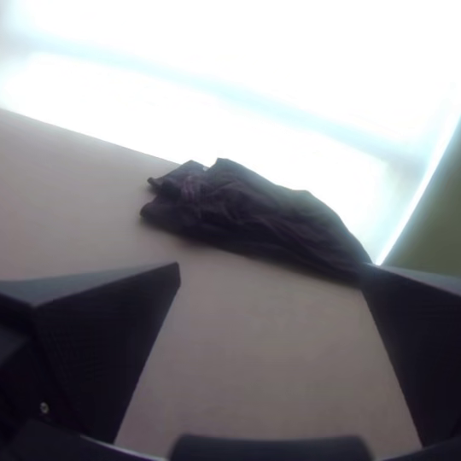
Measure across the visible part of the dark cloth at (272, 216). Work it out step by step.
Physical size ≈ 34.3 cm
Edges: (148, 182), (358, 241)
Apparent size = √((358 − 148)² + (241 − 182)²) = 218 px
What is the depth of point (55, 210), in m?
0.272
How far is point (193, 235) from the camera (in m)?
0.339
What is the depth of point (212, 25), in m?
0.548
